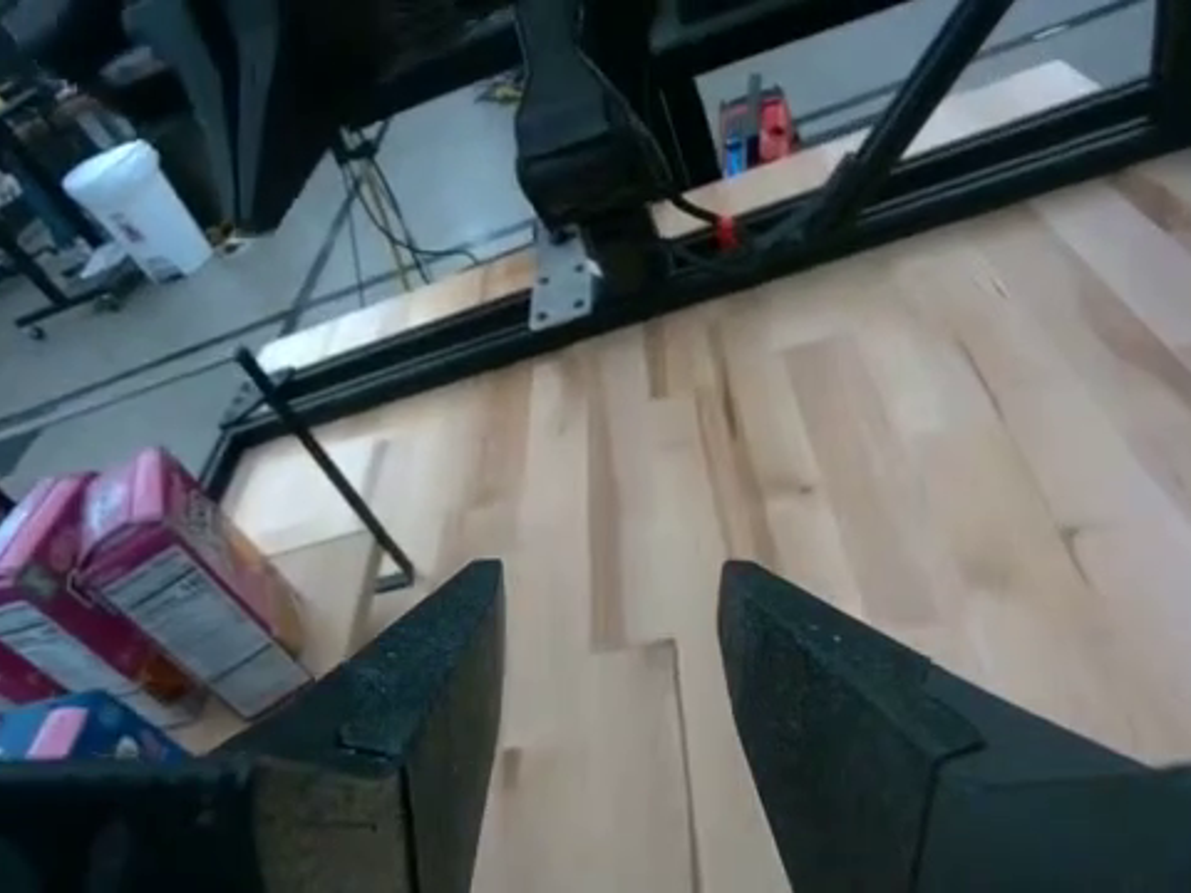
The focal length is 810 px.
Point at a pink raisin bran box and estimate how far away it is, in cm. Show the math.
Position in the image: (172, 566)
Edges: (150, 632), (245, 537)
Apparent size = √((245 − 150)² + (632 − 537)²) = 134 px
Physical size ≈ 5.7 cm
Depth = focal length × physical size / apparent size = 810 × 5.7 / 134 = 34.5 cm
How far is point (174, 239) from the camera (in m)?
3.976
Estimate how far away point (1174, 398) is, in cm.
37.3
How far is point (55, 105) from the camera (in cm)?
391.1
